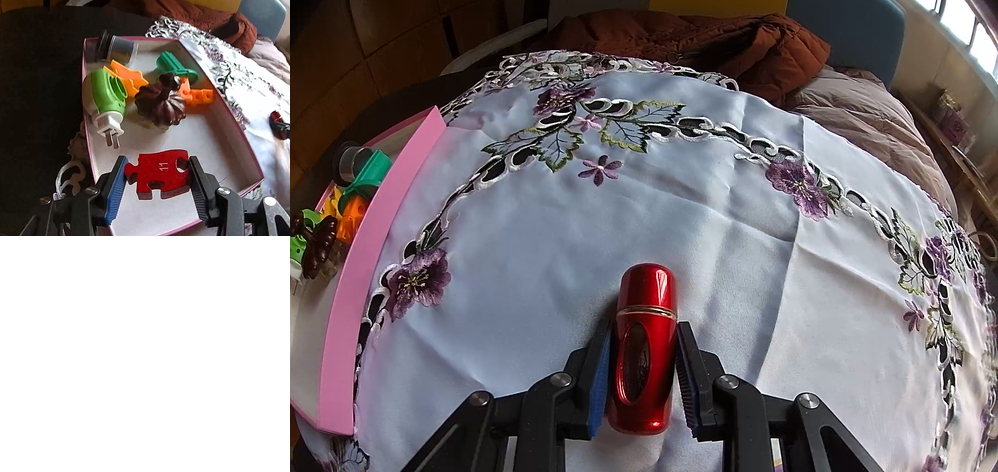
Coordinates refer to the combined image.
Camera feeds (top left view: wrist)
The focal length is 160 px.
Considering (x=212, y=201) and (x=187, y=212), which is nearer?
(x=212, y=201)

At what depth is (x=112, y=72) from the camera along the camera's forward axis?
18.7 centimetres

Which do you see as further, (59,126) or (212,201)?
(59,126)

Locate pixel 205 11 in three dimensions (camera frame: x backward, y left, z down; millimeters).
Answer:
(-659, -302, -552)

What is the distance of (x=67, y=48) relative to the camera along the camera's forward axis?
0.27 metres

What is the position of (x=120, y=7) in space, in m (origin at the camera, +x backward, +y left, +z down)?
(-0.648, 0.130, -0.535)

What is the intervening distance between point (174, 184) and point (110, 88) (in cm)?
11.3

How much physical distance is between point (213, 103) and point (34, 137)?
255mm

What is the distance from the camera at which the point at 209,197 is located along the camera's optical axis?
6.7 centimetres

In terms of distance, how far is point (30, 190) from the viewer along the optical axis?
0.13 metres

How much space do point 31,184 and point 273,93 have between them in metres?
0.57

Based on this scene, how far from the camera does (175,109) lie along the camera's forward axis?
182mm

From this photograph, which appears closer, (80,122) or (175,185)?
(175,185)

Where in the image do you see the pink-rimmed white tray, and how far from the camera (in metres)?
(222, 129), 0.220 metres

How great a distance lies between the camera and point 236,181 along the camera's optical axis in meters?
0.18

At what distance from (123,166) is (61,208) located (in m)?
0.05

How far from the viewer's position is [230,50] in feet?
1.39

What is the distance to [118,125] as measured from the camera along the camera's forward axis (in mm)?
165
